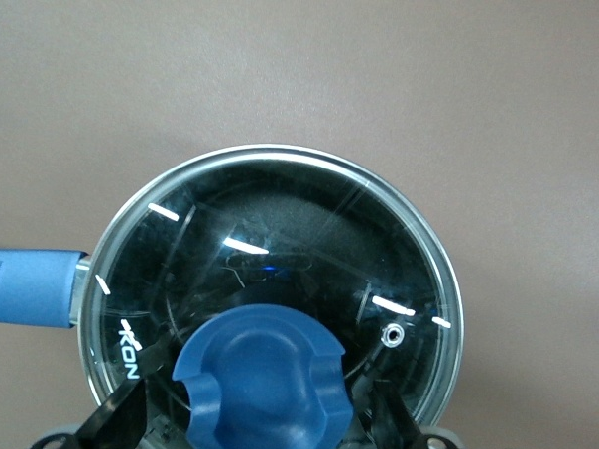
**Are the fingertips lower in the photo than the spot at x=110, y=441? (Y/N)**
N.

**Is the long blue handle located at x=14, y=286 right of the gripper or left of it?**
From the hand's current position, the long blue handle located at x=14, y=286 is to the left.

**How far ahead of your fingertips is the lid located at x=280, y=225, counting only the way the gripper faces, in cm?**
Looking down the gripper's axis, the fingertips are behind the lid located at x=280, y=225 by 2.0 cm.

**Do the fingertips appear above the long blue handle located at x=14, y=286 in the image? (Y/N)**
N.

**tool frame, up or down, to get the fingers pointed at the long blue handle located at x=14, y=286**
In the gripper frame, the vertical direction toward the long blue handle located at x=14, y=286 is up.

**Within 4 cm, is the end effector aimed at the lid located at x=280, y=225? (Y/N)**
N

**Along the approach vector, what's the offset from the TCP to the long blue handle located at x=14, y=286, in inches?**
The forward offset of the long blue handle located at x=14, y=286 from the gripper's fingertips along the tool axis is 0.5 in.

